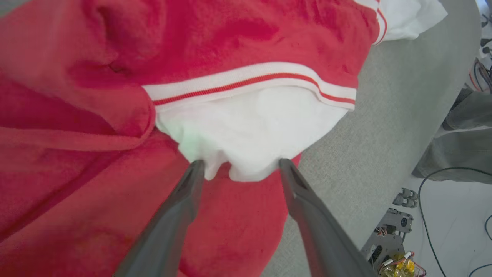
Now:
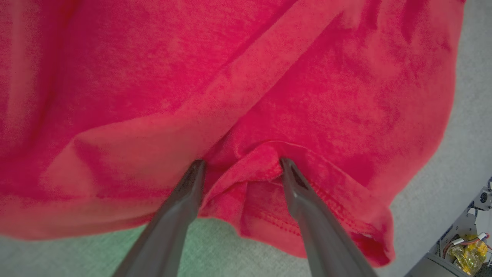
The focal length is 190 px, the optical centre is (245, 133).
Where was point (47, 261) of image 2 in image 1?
out of view
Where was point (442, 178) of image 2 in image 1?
[296, 250]
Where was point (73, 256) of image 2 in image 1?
out of view
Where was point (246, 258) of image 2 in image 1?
out of view
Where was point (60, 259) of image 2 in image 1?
out of view
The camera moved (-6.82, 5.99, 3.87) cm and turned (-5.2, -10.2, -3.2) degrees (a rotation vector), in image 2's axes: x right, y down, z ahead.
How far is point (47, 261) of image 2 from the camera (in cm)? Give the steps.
In image 1: out of view, so can't triangulate
Depth ≈ 9.1 cm
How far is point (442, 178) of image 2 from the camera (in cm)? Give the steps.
In image 1: (296, 250)
Lens distortion: too large to triangulate
Depth ≈ 12.4 cm
